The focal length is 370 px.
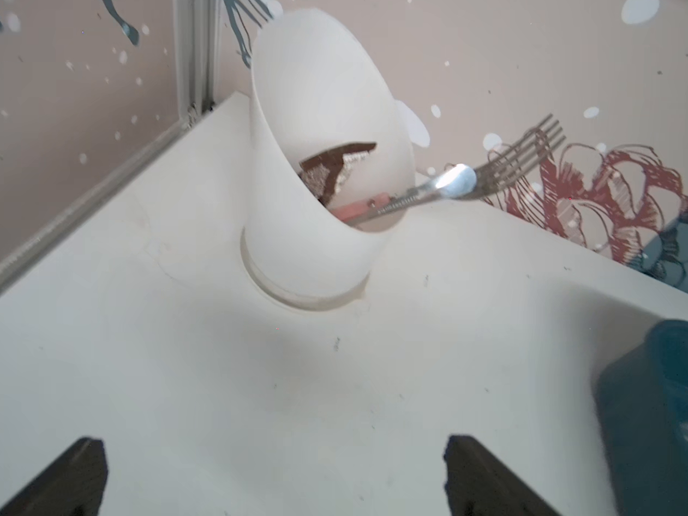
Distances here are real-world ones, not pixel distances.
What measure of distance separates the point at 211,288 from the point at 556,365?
303 mm

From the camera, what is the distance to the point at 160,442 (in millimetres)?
222

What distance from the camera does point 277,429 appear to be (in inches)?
9.86

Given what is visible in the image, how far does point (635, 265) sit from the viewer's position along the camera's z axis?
48.1 cm

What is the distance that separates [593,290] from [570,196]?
9.7 cm

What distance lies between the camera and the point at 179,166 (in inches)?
14.20

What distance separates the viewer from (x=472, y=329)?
1.163 feet

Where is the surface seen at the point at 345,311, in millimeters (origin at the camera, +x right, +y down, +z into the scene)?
(-1, 42, 323)

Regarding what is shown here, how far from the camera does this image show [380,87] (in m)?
0.266

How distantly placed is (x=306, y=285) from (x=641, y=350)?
0.251 meters

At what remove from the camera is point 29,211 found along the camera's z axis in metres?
0.299

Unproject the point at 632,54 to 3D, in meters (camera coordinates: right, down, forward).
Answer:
(0.247, -0.168, 0.366)

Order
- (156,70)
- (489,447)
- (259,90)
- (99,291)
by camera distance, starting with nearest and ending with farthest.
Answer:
1. (259,90)
2. (99,291)
3. (489,447)
4. (156,70)

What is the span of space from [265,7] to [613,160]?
398 millimetres

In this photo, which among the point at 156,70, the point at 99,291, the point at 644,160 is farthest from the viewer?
the point at 644,160

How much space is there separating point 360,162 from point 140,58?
0.917 ft

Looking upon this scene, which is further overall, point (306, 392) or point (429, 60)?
point (429, 60)

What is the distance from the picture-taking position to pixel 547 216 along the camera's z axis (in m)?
0.473

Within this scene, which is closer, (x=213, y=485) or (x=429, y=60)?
(x=213, y=485)

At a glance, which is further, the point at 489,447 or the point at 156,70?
the point at 156,70

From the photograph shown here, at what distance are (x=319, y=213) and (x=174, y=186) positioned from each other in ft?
0.685

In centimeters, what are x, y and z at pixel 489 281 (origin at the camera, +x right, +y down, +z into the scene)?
(13.9, 2.0, 39.7)

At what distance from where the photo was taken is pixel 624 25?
0.355 metres
